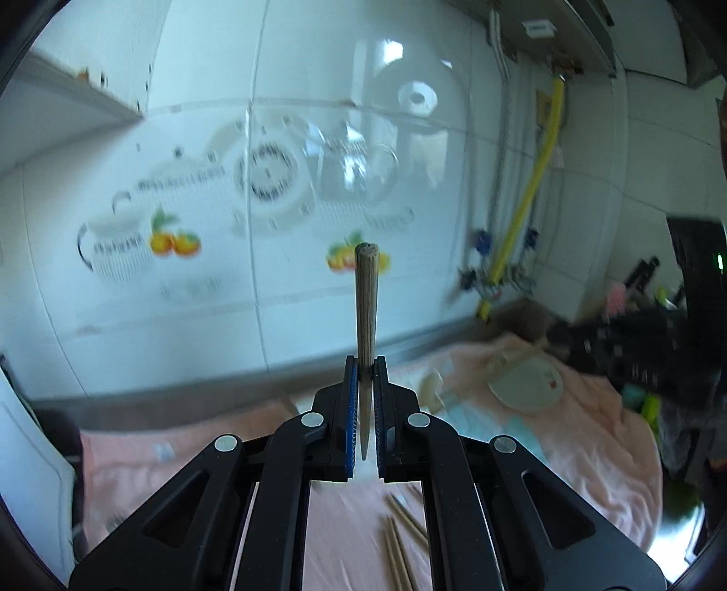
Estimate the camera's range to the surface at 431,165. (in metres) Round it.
About 0.38 metres.
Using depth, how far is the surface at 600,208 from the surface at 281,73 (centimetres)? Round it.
Close to 65 centimetres.
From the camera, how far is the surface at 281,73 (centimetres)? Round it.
23 centimetres from the camera.
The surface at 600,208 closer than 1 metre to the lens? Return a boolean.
True
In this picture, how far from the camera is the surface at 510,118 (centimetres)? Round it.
Depth: 41 centimetres.
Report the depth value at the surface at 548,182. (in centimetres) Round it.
The depth is 54 centimetres.
